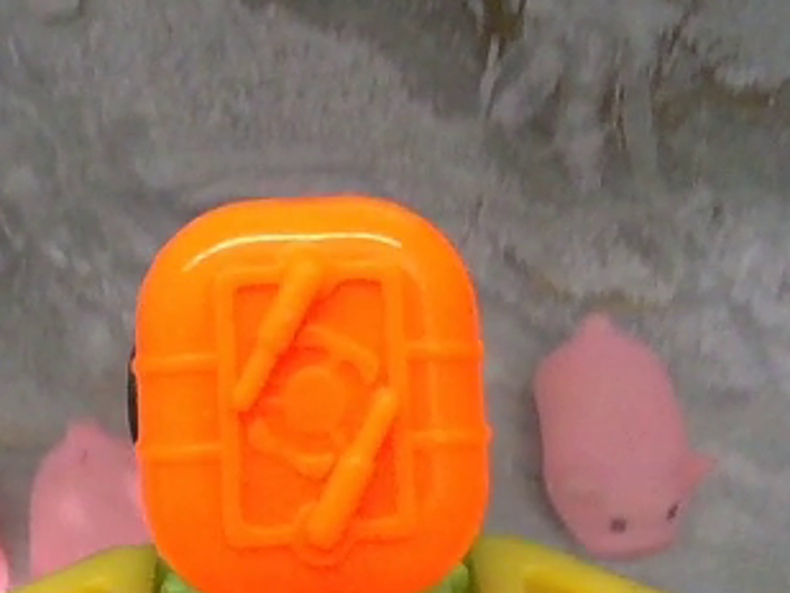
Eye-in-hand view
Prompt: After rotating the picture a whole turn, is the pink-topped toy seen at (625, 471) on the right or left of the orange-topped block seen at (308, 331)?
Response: right

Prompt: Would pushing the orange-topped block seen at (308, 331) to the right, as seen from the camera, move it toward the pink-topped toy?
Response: yes

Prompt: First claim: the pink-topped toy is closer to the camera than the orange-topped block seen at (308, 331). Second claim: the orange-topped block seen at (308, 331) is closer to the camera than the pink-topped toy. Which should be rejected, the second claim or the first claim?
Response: the first claim

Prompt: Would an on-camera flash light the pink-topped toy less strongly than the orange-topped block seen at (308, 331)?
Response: yes

